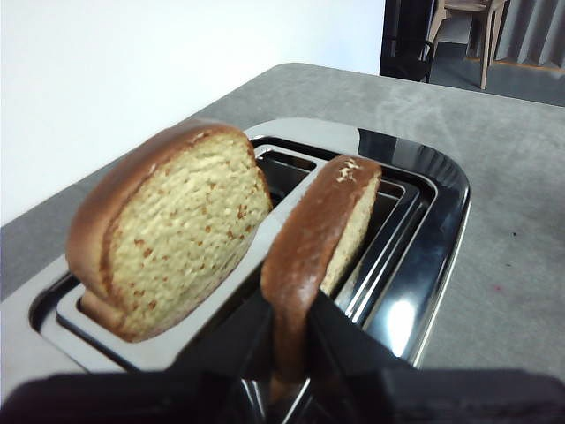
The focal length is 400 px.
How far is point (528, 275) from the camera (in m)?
0.400
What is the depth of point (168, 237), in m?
0.175
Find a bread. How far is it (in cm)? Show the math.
Location: (163, 229)
Endpoints: (82, 309), (249, 143)
Apparent span = √((249 - 82)² + (309 - 143)²) = 235 px
True span ≈ 10.6 cm
Distance from the camera = focal length · true span / apparent span = 400 · 10.6 / 235 = 18.0 cm
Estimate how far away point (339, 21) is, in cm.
109.5
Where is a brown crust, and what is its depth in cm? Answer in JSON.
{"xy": [91, 231], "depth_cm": 15.3}
